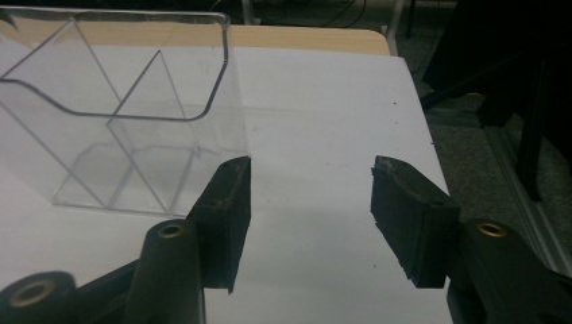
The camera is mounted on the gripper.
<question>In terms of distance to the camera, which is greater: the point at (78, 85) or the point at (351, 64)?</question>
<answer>the point at (351, 64)</answer>
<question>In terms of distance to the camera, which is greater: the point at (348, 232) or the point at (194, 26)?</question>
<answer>the point at (348, 232)</answer>
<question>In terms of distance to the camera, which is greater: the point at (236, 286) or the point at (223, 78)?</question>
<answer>the point at (236, 286)</answer>
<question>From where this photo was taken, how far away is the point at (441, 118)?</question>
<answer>approx. 115.4 cm</answer>
